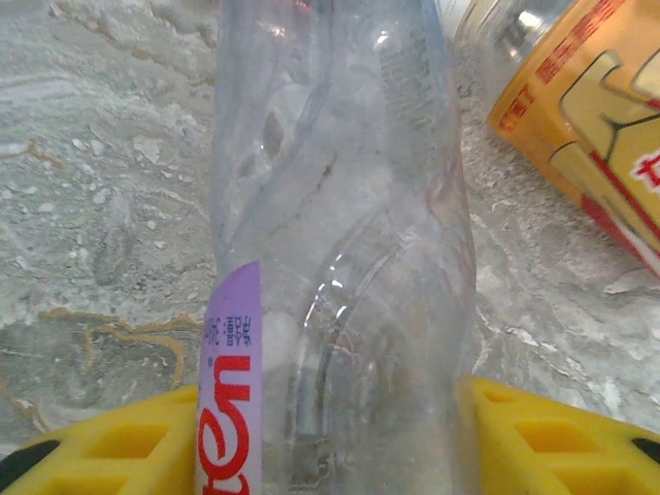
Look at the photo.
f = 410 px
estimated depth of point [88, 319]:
115 mm
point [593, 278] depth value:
134 mm
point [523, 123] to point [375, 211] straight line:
49 mm
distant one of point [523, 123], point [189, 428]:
point [523, 123]
